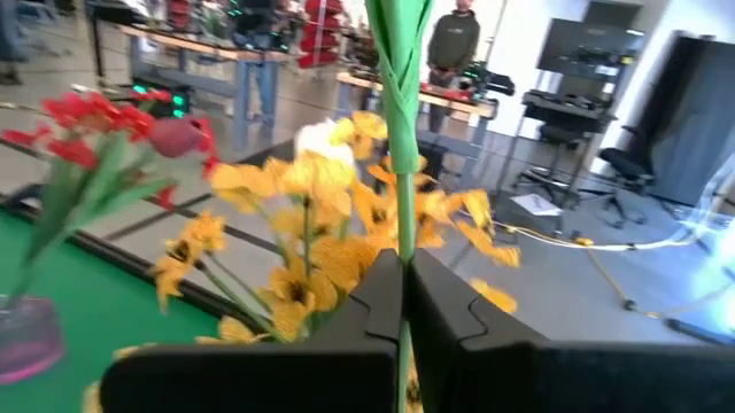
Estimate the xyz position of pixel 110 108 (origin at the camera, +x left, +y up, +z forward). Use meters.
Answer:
(0.236, 0.088, 0.340)

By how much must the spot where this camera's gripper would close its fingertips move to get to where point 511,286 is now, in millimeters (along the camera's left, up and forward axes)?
(-872, -482, 2142)

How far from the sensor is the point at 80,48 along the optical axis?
15.351ft

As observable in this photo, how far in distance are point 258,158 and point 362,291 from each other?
329.3cm

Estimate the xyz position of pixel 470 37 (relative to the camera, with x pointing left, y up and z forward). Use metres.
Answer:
(-0.856, 1.370, 3.046)

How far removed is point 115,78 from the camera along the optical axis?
13.007 feet

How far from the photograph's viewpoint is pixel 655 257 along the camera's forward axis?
9.582ft

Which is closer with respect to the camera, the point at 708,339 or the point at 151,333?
the point at 151,333

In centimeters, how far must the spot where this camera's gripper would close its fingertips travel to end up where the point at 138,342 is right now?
45.7

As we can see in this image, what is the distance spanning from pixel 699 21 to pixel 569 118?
237.7cm

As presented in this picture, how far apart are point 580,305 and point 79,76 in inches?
214.80

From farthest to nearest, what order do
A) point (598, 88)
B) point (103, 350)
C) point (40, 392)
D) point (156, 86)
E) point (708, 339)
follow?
1. point (156, 86)
2. point (598, 88)
3. point (708, 339)
4. point (103, 350)
5. point (40, 392)

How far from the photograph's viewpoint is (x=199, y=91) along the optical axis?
11.074 feet

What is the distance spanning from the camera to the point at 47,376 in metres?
0.382

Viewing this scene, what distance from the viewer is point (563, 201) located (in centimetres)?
330.5

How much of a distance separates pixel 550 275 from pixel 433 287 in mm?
2688

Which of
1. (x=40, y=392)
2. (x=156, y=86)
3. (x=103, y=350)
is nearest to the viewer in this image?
(x=40, y=392)

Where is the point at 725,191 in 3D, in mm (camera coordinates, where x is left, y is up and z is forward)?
(-3494, 122, 3589)

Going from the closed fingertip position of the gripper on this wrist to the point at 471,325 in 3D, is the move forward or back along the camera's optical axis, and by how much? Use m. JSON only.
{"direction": "back", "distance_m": 0.046}

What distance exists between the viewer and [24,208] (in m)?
0.609

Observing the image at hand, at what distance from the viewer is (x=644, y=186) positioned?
3.669 m

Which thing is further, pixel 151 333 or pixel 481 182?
pixel 481 182

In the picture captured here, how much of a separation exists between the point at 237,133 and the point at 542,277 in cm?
289.0

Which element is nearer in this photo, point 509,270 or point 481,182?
point 509,270

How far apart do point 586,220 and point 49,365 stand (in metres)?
3.770

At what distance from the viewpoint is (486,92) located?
300.7 cm

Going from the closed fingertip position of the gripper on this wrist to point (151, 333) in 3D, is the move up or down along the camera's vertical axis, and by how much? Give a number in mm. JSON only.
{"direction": "down", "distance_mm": 141}
